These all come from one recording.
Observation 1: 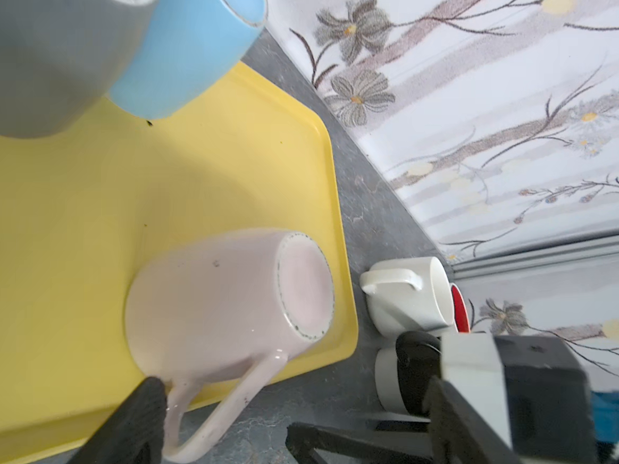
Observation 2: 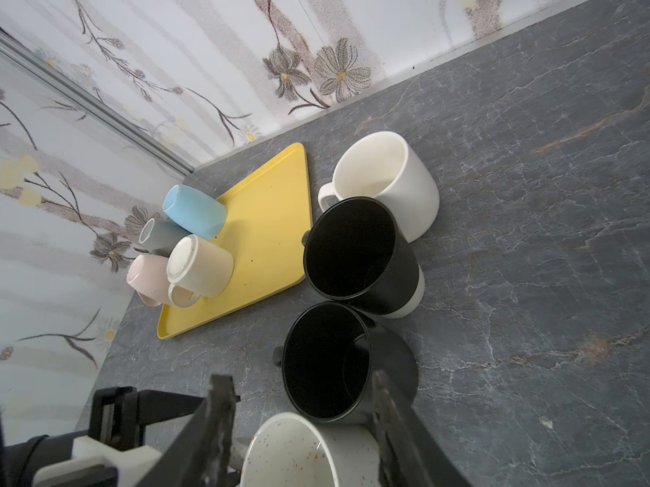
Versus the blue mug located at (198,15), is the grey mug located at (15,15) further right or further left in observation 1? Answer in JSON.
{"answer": "left"}

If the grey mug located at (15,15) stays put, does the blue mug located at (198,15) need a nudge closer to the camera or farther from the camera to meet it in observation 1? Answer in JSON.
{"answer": "closer"}

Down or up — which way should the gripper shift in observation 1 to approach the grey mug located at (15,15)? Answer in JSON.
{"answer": "up"}

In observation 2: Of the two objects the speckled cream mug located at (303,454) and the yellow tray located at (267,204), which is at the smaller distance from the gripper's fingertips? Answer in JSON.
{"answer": "speckled cream mug"}

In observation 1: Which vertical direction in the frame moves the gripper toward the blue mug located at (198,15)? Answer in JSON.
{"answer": "up"}

